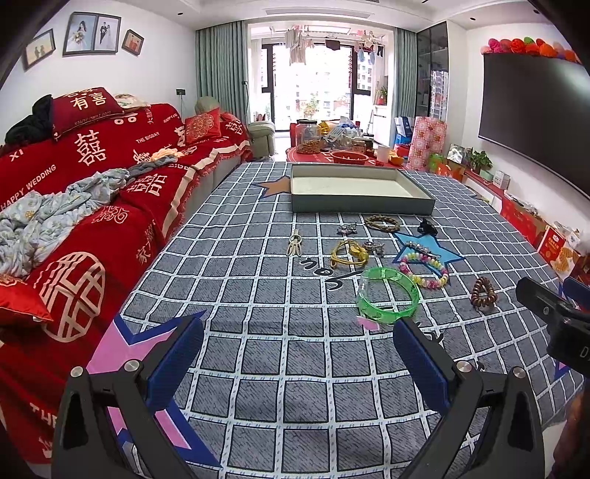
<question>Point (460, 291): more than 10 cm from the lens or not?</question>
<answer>Yes.</answer>
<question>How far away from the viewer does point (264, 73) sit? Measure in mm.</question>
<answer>Point (264, 73) sits about 3554 mm away.</answer>
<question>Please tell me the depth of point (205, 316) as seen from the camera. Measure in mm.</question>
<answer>218 mm.</answer>
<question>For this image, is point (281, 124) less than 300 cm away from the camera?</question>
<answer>No.</answer>
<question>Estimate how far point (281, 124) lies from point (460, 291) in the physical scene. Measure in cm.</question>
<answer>About 491.8 cm apart.</answer>
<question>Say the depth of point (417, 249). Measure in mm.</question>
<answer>303 mm from the camera.</answer>
